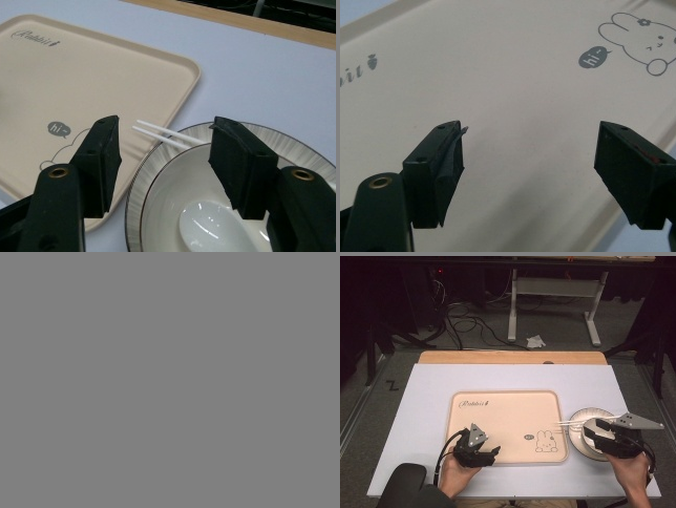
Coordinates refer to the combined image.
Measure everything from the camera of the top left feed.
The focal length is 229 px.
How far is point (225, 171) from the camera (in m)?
0.091
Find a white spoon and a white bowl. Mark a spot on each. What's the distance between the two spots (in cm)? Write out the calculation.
White spoon: pixel (207, 225), depth ≈ 18.6 cm
White bowl: pixel (175, 178), depth ≈ 16.2 cm
Offset across the image ≈ 5.3 cm
Depth offset = 18.6 - 16.2 = 2.4 cm
Total distance = sqrt(offset across the image^2 + depth offset^2) = sqrt(5.3^2 + 2.4^2) = 5.8 cm
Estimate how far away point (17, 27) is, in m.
0.426
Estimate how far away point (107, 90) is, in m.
0.305
